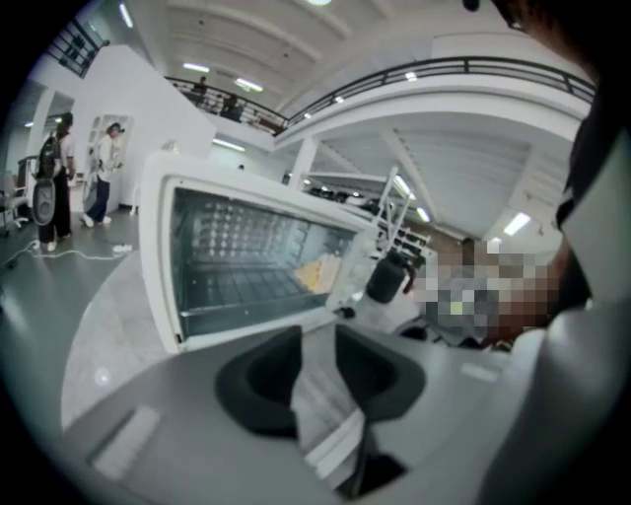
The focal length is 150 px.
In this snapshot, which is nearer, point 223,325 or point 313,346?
point 223,325

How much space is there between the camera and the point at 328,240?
1.218ft

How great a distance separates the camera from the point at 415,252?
17.525 ft

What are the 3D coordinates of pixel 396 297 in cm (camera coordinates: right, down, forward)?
(39.8, 21.5, 65.9)

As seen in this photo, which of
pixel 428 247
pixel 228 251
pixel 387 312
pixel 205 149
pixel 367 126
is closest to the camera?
pixel 228 251

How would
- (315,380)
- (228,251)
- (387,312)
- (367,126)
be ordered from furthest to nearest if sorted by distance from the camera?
(367,126) > (387,312) > (228,251) > (315,380)

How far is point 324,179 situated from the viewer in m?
2.373

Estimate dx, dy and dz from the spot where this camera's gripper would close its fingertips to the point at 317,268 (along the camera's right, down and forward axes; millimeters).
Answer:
(-3, -22, 196)

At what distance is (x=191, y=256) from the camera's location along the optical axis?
318 mm

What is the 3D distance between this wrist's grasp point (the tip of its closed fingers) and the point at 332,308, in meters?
0.292

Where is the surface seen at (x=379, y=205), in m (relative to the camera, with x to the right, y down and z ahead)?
(0.654, -0.496, 1.424)

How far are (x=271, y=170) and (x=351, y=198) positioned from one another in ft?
15.459

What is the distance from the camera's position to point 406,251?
5.649 metres

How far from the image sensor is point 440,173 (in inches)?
84.92

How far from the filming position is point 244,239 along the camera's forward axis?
398 mm

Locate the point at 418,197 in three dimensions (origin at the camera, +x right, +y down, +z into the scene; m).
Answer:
(2.891, -1.574, 3.539)

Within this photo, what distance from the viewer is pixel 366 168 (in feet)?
12.063

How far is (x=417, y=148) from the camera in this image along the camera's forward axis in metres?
1.883

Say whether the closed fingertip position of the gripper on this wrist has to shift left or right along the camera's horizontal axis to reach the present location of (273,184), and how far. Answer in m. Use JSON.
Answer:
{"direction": "left", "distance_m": 0.054}

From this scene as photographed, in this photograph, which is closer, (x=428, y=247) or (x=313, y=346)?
(x=313, y=346)

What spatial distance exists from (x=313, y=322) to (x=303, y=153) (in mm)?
3159

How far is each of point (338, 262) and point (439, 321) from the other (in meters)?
0.227

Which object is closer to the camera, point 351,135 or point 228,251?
point 228,251

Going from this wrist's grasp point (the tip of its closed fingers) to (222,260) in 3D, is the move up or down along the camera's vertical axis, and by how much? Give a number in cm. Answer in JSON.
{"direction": "up", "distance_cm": 3.3}

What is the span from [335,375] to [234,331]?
198 millimetres

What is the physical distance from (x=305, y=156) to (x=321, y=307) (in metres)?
3.070

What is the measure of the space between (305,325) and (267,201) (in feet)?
0.910
